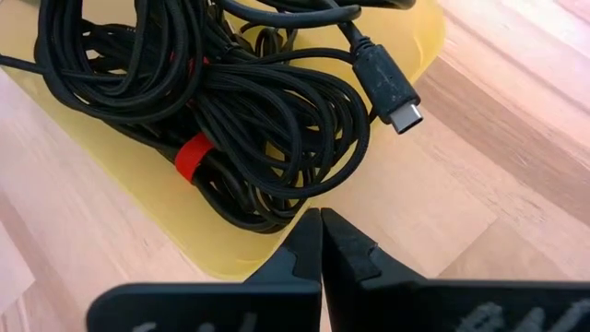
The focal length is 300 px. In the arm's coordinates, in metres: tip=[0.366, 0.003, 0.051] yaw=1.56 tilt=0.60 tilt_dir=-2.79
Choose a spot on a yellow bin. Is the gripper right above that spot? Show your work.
Yellow bin: pixel (228, 250)
Going straight down, the gripper lands at: (337, 222)
Error right in the picture ≈ -0.065 m
Error up in the picture ≈ -0.016 m
Picture right, in the arm's axes = (cos(yaw), sin(yaw)) = (cos(1.56), sin(1.56)) = (0.011, 1.000)
Picture up, in the arm's axes = (-sin(yaw), cos(yaw)) = (-1.000, 0.011)
Move = error right × picture right + error up × picture up = -0.065 × (0.011, 1.000) + (-0.016) × (-1.000, 0.011) = (0.015, -0.065) m
New position = tip + move = (0.366, 0.003) + (0.015, -0.065) = (0.381, -0.062) m
Distance to move = √(0.015² + (-0.065)²) = 0.067 m
Lined up (within 0.02 m)? 0.067 ≥ 0.02, so no
